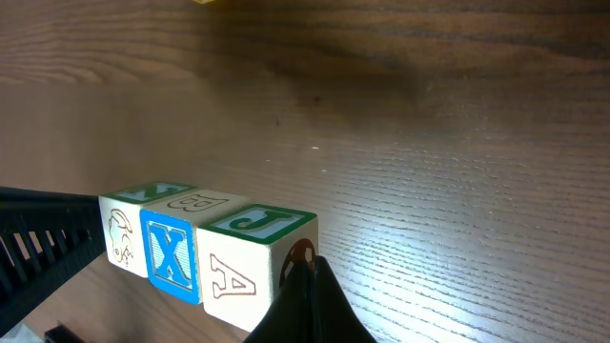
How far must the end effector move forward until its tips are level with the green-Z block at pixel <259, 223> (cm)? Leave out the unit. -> 1.2
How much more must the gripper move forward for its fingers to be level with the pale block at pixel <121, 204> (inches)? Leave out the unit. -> 1.1
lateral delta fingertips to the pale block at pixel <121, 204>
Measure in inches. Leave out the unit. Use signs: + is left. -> 2.7
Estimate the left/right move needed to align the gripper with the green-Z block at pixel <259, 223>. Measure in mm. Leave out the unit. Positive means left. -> 14
